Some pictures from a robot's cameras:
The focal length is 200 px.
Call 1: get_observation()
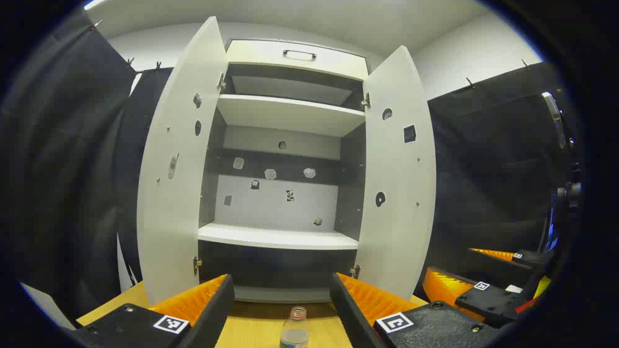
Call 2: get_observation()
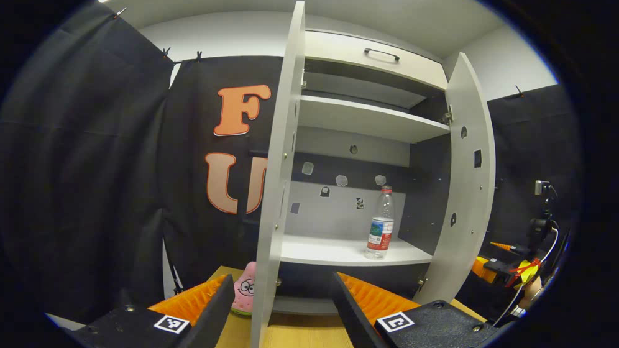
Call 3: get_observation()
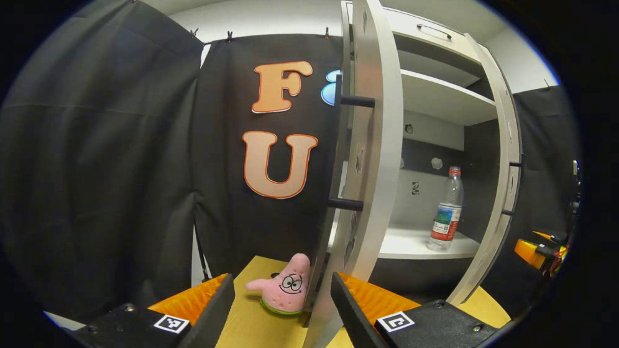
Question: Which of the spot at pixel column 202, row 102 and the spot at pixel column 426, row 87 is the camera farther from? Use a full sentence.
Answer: Of the spot at pixel column 202, row 102 and the spot at pixel column 426, row 87, the one farther from the camera is the spot at pixel column 202, row 102.

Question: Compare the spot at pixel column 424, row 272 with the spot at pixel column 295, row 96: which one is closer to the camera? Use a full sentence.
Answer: Of the spot at pixel column 424, row 272 and the spot at pixel column 295, row 96, the camera is closer to the spot at pixel column 424, row 272.

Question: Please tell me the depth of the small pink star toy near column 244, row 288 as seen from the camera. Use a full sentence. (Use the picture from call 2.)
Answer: Seen from the camera, the small pink star toy near column 244, row 288 lies at a depth of 49.5 cm.

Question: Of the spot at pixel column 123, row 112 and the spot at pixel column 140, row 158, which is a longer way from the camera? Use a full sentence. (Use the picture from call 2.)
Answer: Between the spot at pixel column 123, row 112 and the spot at pixel column 140, row 158, the one lying at greater depth is the spot at pixel column 140, row 158.

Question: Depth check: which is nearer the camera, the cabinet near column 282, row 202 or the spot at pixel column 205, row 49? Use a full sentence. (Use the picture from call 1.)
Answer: Comparing the cabinet near column 282, row 202 and the spot at pixel column 205, row 49, the smaller distance from the camera belongs to the spot at pixel column 205, row 49.

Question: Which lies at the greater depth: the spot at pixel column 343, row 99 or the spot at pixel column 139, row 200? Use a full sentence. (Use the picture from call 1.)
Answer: Of the spot at pixel column 343, row 99 and the spot at pixel column 139, row 200, the one farther from the camera is the spot at pixel column 343, row 99.

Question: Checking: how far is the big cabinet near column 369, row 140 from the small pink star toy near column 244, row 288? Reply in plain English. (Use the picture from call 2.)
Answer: Straight-line distance, the big cabinet near column 369, row 140 to the small pink star toy near column 244, row 288: 76.1 cm.

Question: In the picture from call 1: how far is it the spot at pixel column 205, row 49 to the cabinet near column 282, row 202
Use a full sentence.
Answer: Between the spot at pixel column 205, row 49 and the cabinet near column 282, row 202, the distance is 66.6 cm.

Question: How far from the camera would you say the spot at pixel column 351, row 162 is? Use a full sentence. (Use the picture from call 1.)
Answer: From where the picture was taken, the spot at pixel column 351, row 162 is about 72.7 cm away.

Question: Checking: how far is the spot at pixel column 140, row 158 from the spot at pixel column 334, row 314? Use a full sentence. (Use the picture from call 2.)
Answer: The estimated distance from the spot at pixel column 334, row 314 to the spot at pixel column 140, row 158 is 101.6 cm.

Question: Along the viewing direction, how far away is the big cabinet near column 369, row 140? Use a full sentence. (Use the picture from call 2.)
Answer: As far as I can tell, the big cabinet near column 369, row 140 is 77.4 cm from the camera.

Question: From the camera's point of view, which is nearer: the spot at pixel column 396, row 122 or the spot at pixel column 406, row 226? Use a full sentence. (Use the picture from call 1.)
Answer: Between the spot at pixel column 406, row 226 and the spot at pixel column 396, row 122, the nearer to the camera turns out to be the spot at pixel column 406, row 226.

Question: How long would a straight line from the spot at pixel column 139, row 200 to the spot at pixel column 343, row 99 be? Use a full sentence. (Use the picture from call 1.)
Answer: The spot at pixel column 343, row 99 lies at a distance from the spot at pixel column 139, row 200 of about 81.6 cm.

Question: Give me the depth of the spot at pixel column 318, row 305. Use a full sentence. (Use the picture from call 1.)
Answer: Looking through the camera, the spot at pixel column 318, row 305 is about 58.5 cm away.

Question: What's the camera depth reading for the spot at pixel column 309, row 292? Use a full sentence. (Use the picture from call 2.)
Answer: Looking through the camera, the spot at pixel column 309, row 292 is about 55.1 cm away.

